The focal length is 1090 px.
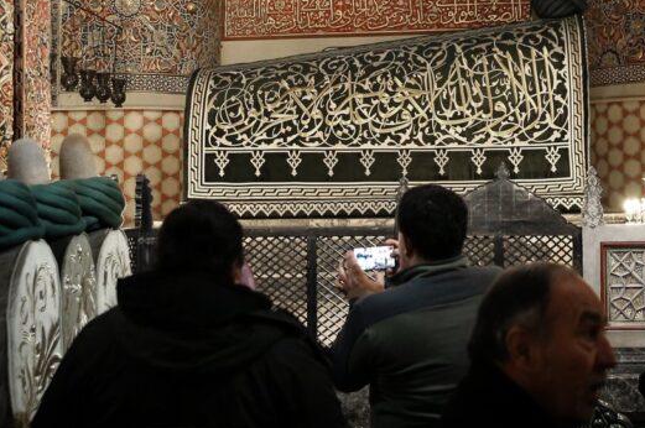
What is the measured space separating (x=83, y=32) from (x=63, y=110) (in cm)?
84

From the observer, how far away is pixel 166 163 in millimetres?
11352

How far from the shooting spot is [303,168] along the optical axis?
8601mm

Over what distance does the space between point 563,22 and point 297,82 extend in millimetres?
2265

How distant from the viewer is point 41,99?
22.9ft

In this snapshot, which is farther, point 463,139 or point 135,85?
point 135,85

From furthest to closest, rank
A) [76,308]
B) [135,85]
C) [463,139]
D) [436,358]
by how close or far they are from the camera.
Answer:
[135,85] > [463,139] > [76,308] > [436,358]

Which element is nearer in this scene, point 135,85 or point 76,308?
point 76,308

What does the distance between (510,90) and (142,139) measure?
4.32 meters

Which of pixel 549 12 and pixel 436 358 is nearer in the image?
pixel 436 358

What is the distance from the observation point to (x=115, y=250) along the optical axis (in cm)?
439

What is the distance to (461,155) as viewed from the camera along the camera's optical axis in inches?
330

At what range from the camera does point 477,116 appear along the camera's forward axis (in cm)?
847

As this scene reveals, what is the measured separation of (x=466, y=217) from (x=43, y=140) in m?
4.79

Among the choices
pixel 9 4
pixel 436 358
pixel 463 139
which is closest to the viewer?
pixel 436 358

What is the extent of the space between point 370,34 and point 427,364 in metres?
9.80

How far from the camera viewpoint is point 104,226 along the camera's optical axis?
14.4 ft

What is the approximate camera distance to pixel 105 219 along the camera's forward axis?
4337 millimetres

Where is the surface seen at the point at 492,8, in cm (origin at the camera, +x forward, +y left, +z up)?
(1156, -183, 223)

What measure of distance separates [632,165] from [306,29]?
3.85m

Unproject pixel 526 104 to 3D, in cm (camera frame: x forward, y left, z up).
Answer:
(845, -161, 86)

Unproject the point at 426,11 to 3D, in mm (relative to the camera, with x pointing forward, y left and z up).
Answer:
(11723, -1130, 2210)

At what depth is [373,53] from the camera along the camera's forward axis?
29.5 ft
